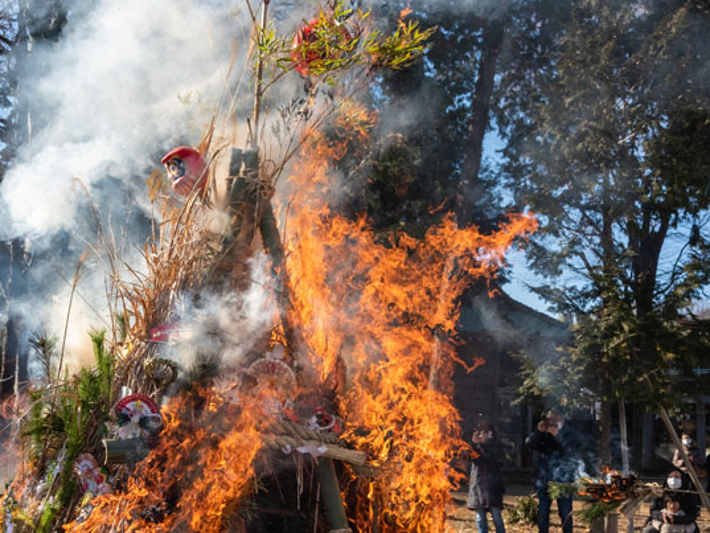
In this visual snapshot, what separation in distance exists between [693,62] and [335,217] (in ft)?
41.6

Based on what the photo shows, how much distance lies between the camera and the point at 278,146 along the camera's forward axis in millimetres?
5190

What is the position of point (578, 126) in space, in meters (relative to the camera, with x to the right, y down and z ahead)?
(3.89, -2.45, 17.08)

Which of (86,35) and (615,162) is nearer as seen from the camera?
(86,35)

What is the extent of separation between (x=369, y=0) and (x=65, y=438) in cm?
622

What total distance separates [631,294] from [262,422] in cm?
1505

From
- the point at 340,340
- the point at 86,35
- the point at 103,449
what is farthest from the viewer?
the point at 86,35

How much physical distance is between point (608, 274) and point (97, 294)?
13.9 metres

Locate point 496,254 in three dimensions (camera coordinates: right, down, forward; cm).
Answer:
(89, -7, 605)

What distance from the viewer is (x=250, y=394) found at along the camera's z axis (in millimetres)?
4340

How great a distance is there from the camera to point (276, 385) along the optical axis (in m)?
4.45

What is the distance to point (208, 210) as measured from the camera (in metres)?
4.64

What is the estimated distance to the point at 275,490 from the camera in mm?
4677

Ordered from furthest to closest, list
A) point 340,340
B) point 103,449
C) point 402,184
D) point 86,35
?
1. point 402,184
2. point 86,35
3. point 340,340
4. point 103,449

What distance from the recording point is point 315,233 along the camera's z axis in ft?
16.8

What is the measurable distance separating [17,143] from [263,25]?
1157 centimetres

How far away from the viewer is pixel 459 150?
17526 mm

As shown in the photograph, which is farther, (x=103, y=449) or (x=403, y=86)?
(x=403, y=86)

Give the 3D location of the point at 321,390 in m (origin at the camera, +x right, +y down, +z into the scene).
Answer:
(-0.18, 0.65, 4.71)

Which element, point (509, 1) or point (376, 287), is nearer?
point (376, 287)

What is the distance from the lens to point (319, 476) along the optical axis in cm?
453

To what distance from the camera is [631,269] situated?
67.1ft

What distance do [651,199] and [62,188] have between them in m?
11.9
